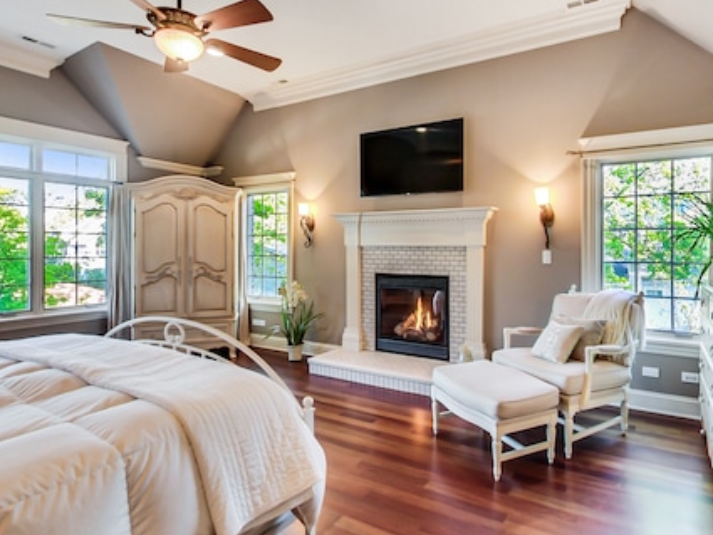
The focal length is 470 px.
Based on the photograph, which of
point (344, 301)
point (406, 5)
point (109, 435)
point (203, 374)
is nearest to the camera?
point (109, 435)

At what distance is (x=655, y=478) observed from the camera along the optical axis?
260 cm

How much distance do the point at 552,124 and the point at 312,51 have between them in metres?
2.41

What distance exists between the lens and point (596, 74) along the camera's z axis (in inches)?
155

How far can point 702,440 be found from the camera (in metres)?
3.11

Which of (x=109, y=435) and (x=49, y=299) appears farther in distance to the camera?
(x=49, y=299)

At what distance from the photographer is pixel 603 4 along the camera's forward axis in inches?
145

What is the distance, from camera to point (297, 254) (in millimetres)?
6014

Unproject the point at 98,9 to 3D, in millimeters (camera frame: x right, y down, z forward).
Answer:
(-2080, -2084, 4048)

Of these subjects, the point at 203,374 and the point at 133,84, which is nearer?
the point at 203,374

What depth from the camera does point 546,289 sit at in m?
4.18

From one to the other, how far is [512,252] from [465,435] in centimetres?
187

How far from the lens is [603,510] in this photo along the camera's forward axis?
2298 millimetres

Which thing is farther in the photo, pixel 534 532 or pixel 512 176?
pixel 512 176

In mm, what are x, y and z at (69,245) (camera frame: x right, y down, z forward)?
(-3168, -227, 5424)

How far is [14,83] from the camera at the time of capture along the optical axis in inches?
193

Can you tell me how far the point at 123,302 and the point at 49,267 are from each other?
2.64 feet

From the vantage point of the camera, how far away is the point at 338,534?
2172 mm

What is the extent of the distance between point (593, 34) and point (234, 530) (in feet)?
14.5

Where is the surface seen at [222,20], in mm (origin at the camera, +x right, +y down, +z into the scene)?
(-724, -1343, 2688)

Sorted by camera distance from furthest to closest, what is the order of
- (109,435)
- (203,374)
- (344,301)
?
(344,301), (203,374), (109,435)

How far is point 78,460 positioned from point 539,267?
3.86m

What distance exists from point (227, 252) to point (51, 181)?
6.56 ft
